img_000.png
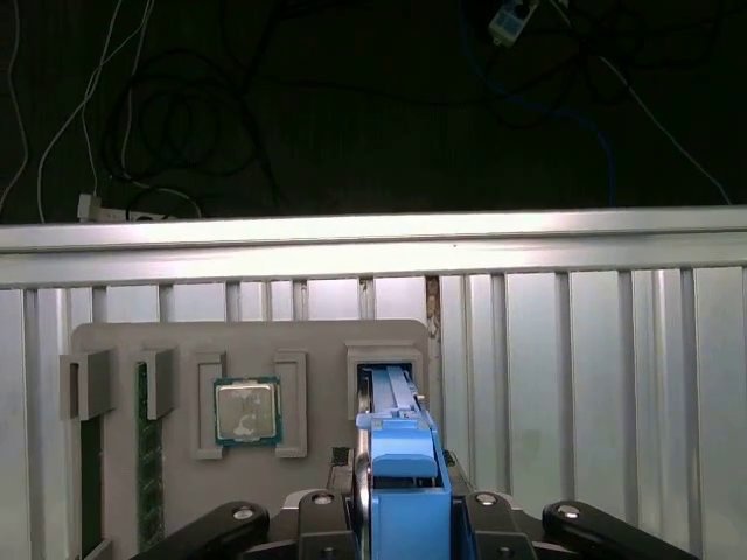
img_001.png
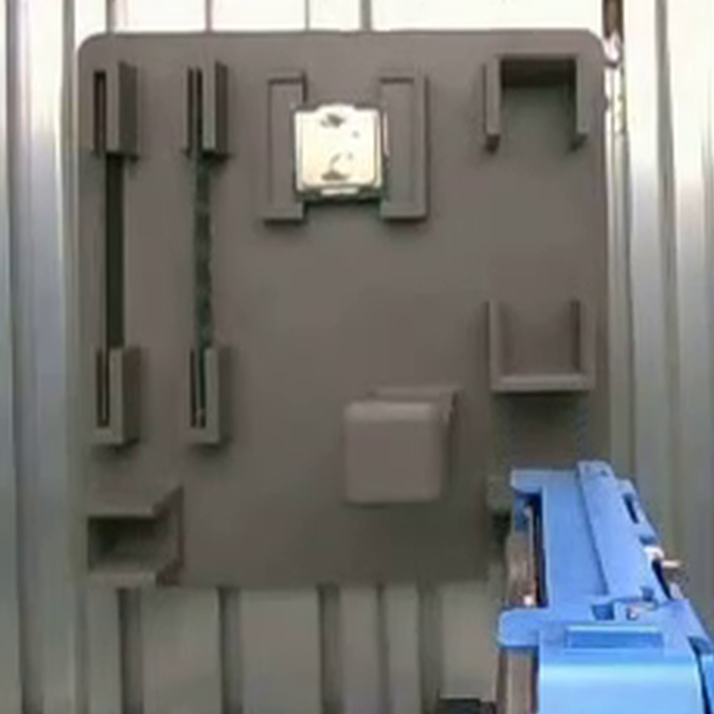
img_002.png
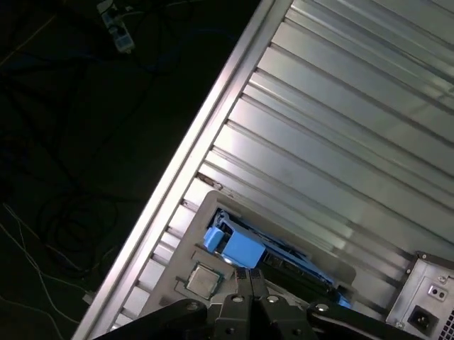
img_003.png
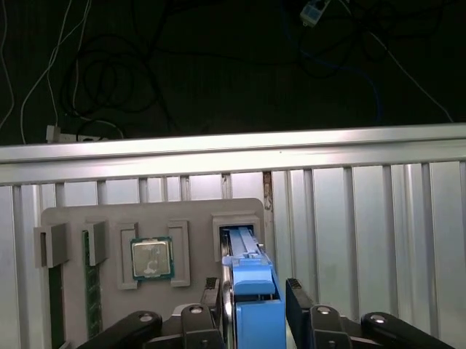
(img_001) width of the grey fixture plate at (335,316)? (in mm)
200 millimeters
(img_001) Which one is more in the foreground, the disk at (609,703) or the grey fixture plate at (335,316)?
the disk
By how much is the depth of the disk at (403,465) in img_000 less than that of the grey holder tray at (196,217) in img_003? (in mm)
148 millimeters
